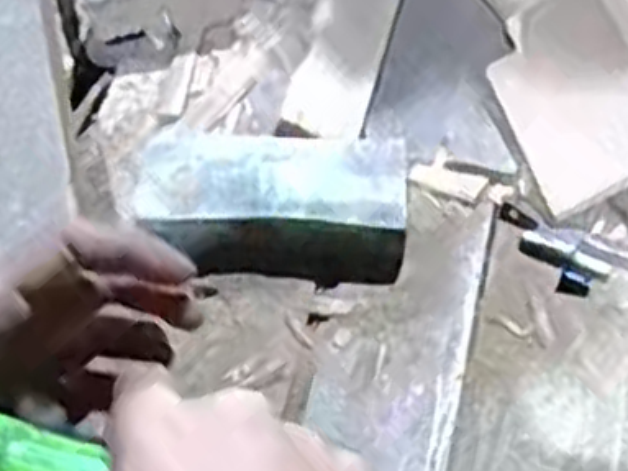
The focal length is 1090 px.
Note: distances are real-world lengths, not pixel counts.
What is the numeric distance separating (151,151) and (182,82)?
0.325ft

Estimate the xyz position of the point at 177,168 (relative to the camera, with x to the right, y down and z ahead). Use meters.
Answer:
(-0.083, -0.041, 0.664)

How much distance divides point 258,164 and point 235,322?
0.317 ft

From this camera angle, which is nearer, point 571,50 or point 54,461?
point 54,461

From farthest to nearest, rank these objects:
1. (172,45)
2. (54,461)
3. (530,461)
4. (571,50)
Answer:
(172,45), (571,50), (530,461), (54,461)

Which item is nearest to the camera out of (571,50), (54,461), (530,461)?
(54,461)

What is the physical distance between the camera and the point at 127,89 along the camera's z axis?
2.532ft

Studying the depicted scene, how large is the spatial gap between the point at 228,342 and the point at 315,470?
349 mm

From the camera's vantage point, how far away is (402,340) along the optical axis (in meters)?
0.651

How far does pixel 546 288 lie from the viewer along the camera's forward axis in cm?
66.4

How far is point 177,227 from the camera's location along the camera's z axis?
2.147 feet

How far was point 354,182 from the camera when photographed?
2.178ft

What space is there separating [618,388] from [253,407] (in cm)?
37.5

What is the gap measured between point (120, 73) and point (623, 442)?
0.426 metres

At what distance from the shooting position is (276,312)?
66.2 cm

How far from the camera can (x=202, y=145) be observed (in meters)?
0.680

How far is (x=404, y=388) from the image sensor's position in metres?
0.633

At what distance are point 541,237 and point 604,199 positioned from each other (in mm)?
45

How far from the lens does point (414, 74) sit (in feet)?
2.451

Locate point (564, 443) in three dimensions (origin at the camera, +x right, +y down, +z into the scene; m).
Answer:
(0.138, 0.115, 0.614)

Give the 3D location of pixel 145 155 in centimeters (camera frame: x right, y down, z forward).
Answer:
(-10.6, -5.1, 68.5)

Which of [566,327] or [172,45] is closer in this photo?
[566,327]

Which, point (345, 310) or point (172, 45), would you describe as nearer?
point (345, 310)
